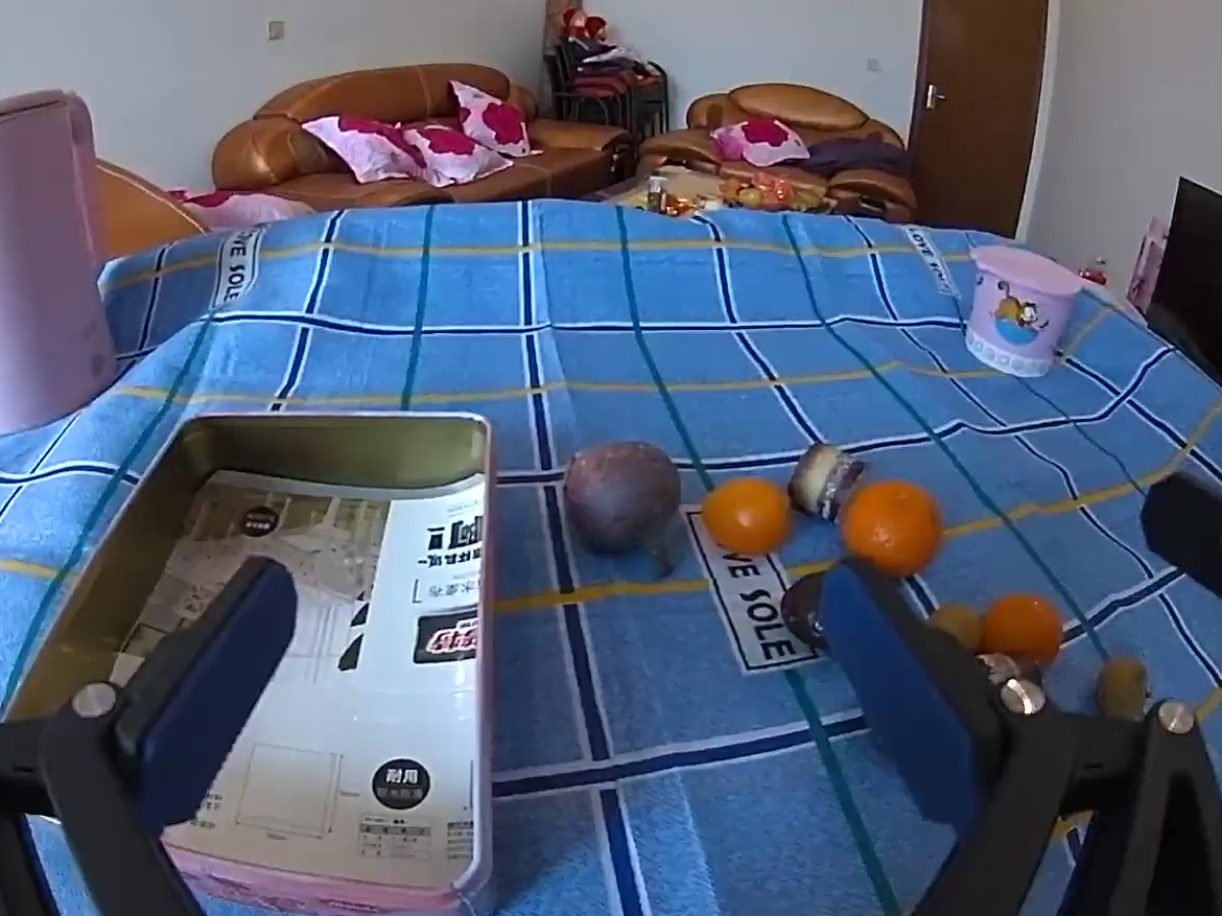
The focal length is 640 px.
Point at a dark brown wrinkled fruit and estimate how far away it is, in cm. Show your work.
Position in the image: (617, 488)
Edges: (565, 496), (677, 511)
Size in the image = √((677 − 565)² + (511 − 496)²) = 113 px
True size ≈ 4.6 cm
Distance from the camera = focal length × true size ÷ size in the image = 640 × 4.6 ÷ 113 = 26.1 cm
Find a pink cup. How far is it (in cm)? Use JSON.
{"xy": [1024, 295], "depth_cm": 39.5}
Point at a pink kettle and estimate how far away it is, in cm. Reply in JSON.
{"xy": [8, 342], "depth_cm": 29.7}
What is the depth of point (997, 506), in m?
0.281
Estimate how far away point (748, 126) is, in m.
3.300
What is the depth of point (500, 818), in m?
0.163
